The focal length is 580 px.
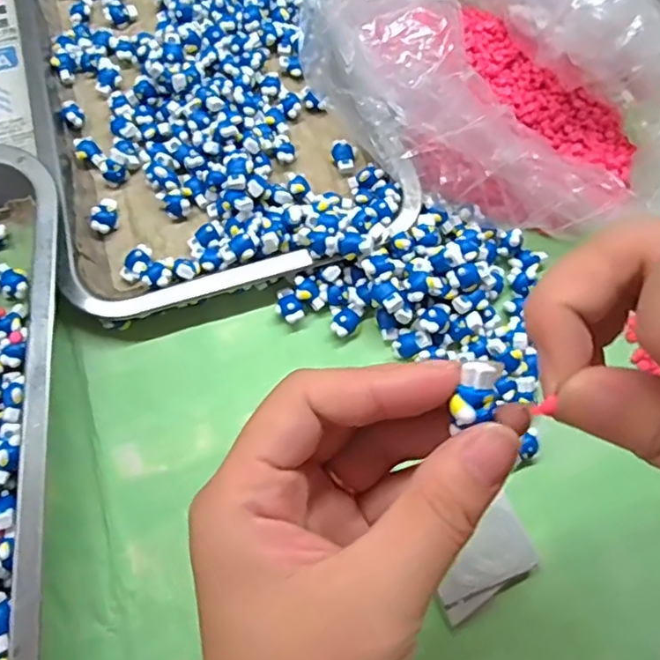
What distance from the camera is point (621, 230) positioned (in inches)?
5.62

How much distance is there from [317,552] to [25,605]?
15.3 cm

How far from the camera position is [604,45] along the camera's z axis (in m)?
0.313

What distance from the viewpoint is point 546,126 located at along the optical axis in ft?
1.164

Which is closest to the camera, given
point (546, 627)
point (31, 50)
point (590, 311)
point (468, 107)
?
point (590, 311)

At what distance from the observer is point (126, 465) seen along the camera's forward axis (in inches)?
11.72

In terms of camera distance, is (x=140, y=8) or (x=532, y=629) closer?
(x=532, y=629)

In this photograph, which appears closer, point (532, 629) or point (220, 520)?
point (220, 520)

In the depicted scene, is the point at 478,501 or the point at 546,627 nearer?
the point at 478,501

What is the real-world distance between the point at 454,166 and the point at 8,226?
0.856 ft

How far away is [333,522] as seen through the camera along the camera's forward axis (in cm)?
17.6

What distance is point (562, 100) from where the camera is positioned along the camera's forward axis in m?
0.360

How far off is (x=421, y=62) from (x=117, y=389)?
0.233 meters

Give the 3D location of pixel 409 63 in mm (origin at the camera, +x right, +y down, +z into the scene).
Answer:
(41, -137, 290)

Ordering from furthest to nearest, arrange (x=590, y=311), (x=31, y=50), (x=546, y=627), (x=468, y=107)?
(x=31, y=50) → (x=468, y=107) → (x=546, y=627) → (x=590, y=311)

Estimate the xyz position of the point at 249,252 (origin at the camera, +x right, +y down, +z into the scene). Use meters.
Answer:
(-0.044, -0.043, 0.314)

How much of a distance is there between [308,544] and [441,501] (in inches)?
1.42

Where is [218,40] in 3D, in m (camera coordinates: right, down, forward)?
(-0.073, -0.192, 0.371)

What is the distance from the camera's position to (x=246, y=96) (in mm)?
355

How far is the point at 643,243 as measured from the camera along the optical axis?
0.140 m

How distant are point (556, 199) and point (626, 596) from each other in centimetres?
20.2

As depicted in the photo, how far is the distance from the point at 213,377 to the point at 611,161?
0.895 feet

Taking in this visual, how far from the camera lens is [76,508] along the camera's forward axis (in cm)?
28.9
